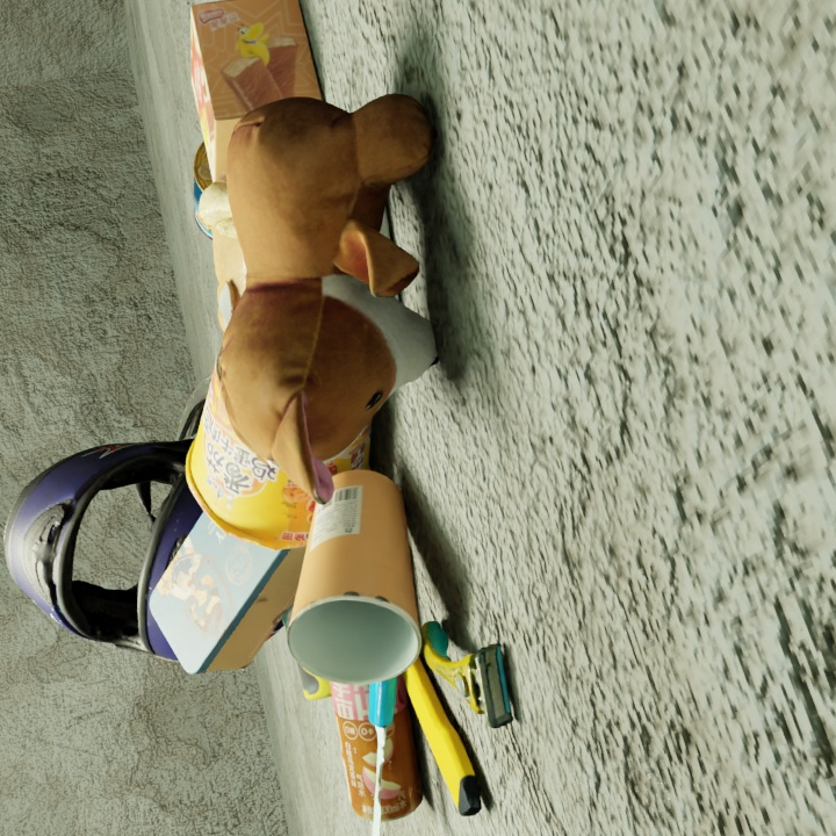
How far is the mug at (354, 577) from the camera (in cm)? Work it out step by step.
Edge pixels: (354, 470), (354, 684)
True size parallel to the image plane ≈ 13.4 cm
Apparent size = 684 − 470 = 214 px
Focal length ≈ 1070 px
Depth = focal length × true size ÷ apparent size = 1070 × 13.4 ÷ 214 = 67.0 cm
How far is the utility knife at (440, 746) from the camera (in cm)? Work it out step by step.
Edge pixels: (411, 664), (476, 813)
True size parallel to the image plane ≈ 10.6 cm
Apparent size = √((476 − 411)² + (813 − 664)²) = 163 px
Depth = focal length × true size ÷ apparent size = 1070 × 10.6 ÷ 163 = 69.6 cm
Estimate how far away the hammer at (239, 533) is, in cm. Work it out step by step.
Edge pixels: (210, 388), (190, 672)
True size parallel to the image plane ≈ 26.9 cm
Apparent size = √((210 − 190)² + (672 − 388)²) = 285 px
Depth = focal length × true size ÷ apparent size = 1070 × 26.9 ÷ 285 = 101.0 cm
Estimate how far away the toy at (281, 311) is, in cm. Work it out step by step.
Edge pixels: (333, 105), (312, 498)
True size parallel to the image plane ≈ 20.5 cm
Apparent size = √((333 − 312)² + (498 − 105)²) = 394 px
Depth = focal length × true size ÷ apparent size = 1070 × 20.5 ÷ 394 = 55.7 cm
